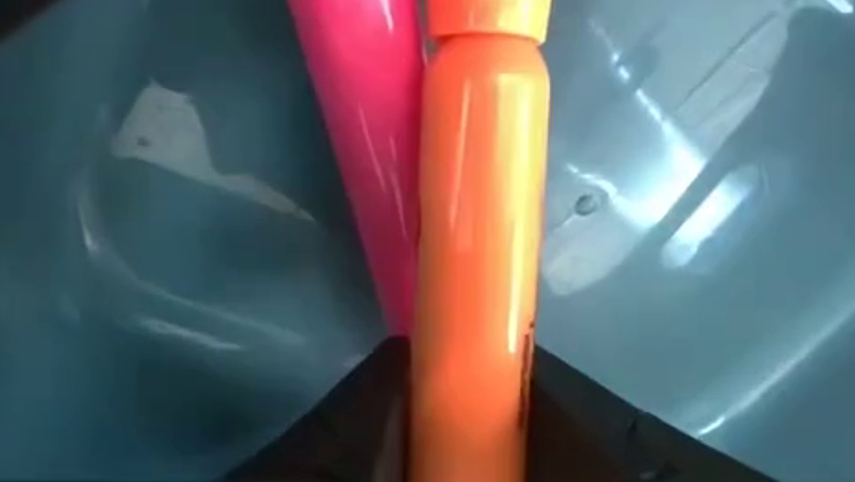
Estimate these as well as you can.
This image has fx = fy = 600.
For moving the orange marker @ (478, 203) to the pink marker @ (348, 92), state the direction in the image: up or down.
Up.
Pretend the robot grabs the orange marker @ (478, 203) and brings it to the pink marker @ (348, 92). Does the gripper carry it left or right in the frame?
Left.
